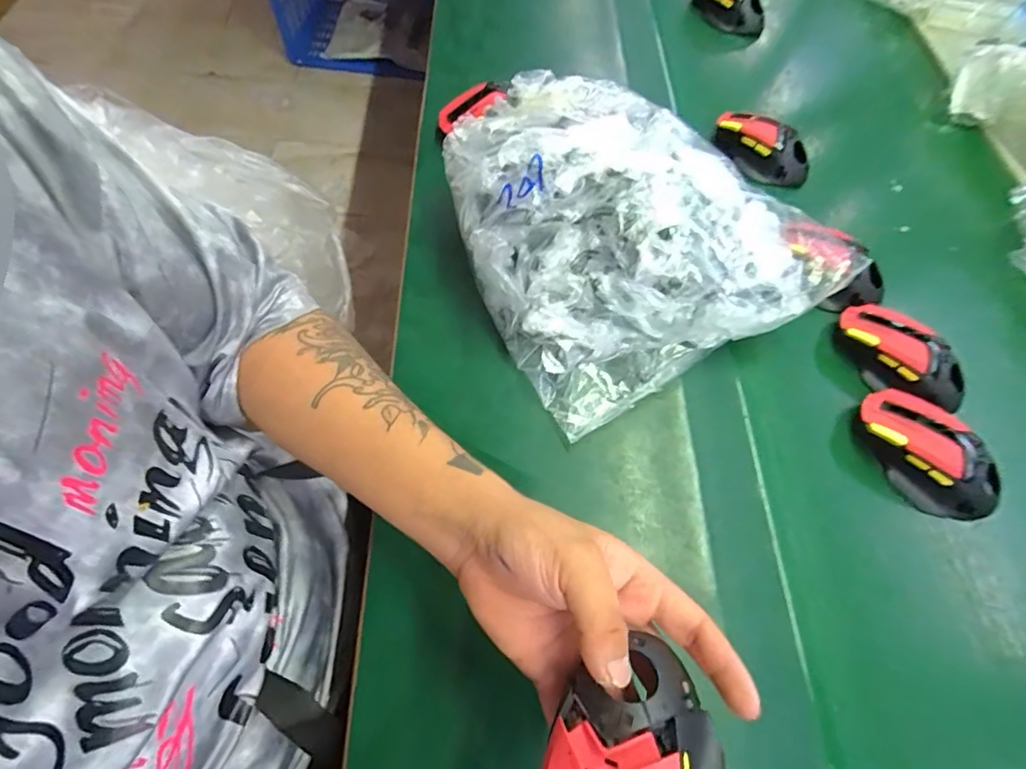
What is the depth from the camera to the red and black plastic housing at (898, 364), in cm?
44.6
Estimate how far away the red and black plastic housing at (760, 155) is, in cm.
56.8
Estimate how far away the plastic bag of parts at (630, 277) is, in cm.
46.1
